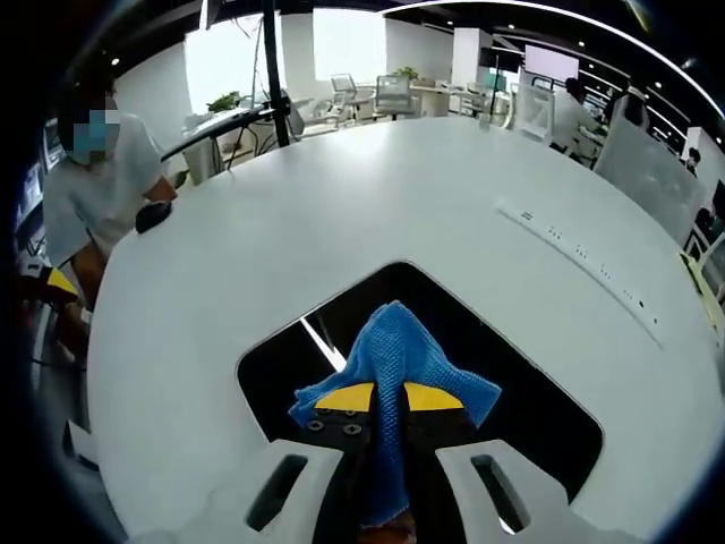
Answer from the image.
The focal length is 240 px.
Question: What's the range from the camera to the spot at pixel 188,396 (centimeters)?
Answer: about 12.6 cm

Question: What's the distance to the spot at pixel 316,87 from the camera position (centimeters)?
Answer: about 312.8 cm

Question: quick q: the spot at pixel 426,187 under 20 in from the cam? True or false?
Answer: true

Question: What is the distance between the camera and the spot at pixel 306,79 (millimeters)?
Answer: about 2998 mm

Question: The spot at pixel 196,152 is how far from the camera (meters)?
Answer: about 1.427 m

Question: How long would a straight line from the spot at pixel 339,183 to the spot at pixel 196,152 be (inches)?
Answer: about 81.7 in

